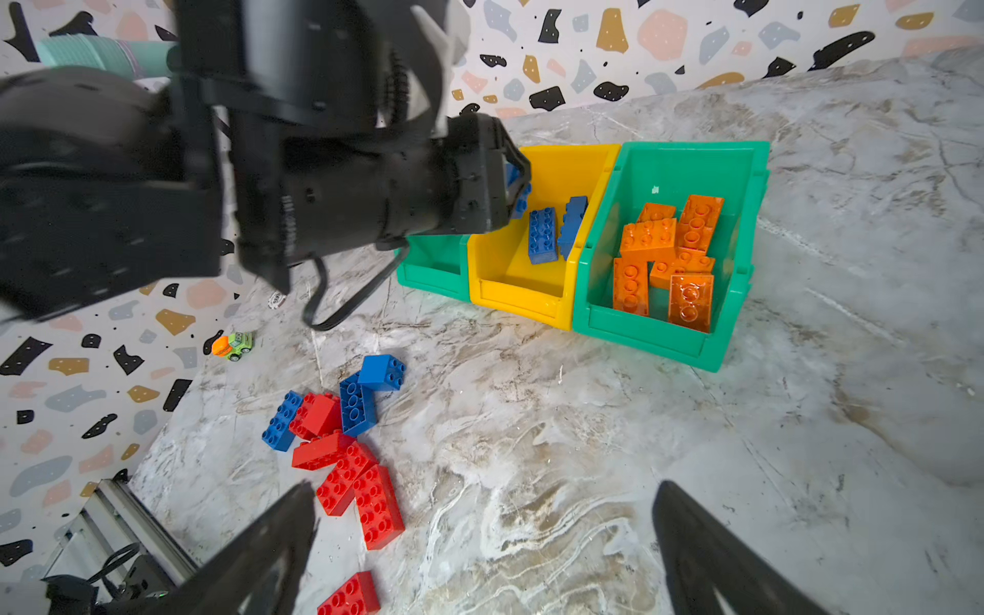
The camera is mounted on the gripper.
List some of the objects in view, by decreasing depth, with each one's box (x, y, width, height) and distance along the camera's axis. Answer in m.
green orange toy car: [212, 333, 42, 28]; 0.551 m
yellow plastic bin: [467, 145, 154, 186]; 0.419 m
orange toy brick: [290, 393, 52, 47]; 0.409 m
red toy brick: [292, 430, 63, 40]; 0.381 m
orange toy brick: [637, 203, 39, 19]; 0.371 m
red toy brick: [316, 441, 62, 76]; 0.363 m
green plastic bin: [573, 142, 196, 230]; 0.342 m
orange toy brick: [676, 195, 48, 59]; 0.337 m
orange toy brick: [613, 258, 36, 58]; 0.333 m
orange toy brick: [621, 218, 56, 43]; 0.329 m
orange toy brick: [354, 465, 51, 85]; 0.322 m
orange toy brick: [649, 248, 66, 42]; 0.319 m
orange toy brick: [668, 274, 46, 59]; 0.298 m

